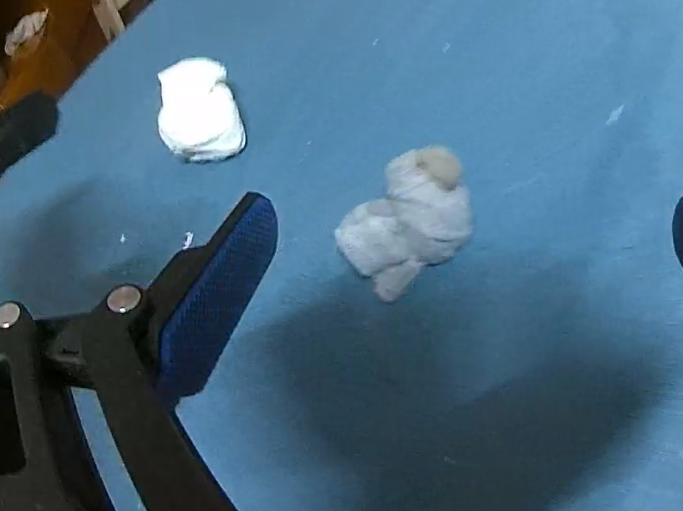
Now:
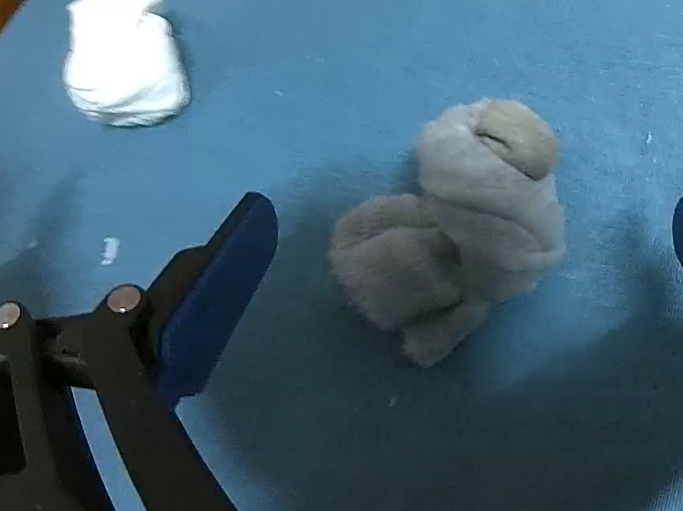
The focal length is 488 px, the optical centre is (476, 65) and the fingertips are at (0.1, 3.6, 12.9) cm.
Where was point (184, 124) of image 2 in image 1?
[242, 161]
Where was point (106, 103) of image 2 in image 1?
[188, 144]
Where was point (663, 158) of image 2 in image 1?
[550, 184]
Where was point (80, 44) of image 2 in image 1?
[167, 103]
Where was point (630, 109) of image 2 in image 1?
[534, 152]
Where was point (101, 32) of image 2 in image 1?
[183, 94]
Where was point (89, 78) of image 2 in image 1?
[173, 125]
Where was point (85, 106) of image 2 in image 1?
[172, 145]
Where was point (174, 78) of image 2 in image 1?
[236, 129]
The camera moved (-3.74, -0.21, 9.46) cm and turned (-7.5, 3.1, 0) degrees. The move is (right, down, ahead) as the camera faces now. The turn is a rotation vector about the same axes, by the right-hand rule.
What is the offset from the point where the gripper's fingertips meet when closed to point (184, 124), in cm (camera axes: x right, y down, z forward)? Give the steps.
In image 1: (242, 161)
Lens distortion: too large to triangulate
Depth by eye ≈ 17.6 cm
Right of the camera ≈ -12.2 cm
Down from the camera ≈ 2.5 cm
From the fingertips = (right, down, depth) - fingertips = (-12.2, 2.5, 17.6) - (0.1, 3.6, 12.9) = (-12.3, -1.1, 4.7) cm
Would the fingertips close on that exact spot? no
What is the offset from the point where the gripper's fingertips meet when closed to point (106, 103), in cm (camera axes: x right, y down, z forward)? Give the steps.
In image 1: (188, 144)
Lens distortion: too large to triangulate
Depth by eye ≈ 15.6 cm
Right of the camera ≈ -15.1 cm
Down from the camera ≈ 1.5 cm
From the fingertips = (right, down, depth) - fingertips = (-15.1, 1.5, 15.6) - (0.1, 3.6, 12.9) = (-15.2, -2.1, 2.7) cm
Would the fingertips close on that exact spot? no
